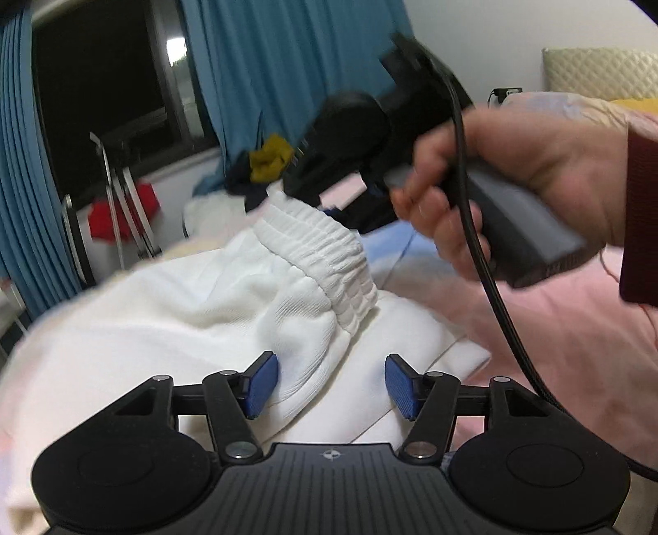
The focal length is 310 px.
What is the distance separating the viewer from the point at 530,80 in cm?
106.6

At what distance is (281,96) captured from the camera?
1432 millimetres

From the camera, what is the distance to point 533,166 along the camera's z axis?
0.125 m

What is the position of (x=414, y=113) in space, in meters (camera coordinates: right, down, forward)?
(0.054, -0.111, 0.175)

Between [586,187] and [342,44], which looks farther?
[342,44]

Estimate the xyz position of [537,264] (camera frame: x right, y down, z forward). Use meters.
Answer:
(0.095, -0.009, 0.121)

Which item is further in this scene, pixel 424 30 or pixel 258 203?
pixel 424 30

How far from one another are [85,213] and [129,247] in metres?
0.378

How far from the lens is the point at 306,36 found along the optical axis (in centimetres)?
136.1

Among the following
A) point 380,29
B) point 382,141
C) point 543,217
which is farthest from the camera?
point 380,29

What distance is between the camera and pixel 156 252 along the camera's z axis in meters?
1.264

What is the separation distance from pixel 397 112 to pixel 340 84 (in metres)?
1.730

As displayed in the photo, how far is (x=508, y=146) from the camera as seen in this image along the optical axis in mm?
129

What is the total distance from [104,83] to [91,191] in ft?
2.181

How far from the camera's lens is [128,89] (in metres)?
1.226

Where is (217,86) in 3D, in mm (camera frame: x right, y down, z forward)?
(-568, -978, 1229)

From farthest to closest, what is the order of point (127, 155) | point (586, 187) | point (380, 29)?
point (380, 29) → point (127, 155) → point (586, 187)

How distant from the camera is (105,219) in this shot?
45.83 inches

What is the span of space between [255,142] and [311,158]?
1.446m

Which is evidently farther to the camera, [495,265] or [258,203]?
[258,203]

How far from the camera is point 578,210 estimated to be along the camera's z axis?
0.110m

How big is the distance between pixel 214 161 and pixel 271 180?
1.793 feet

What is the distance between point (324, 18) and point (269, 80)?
0.559 m
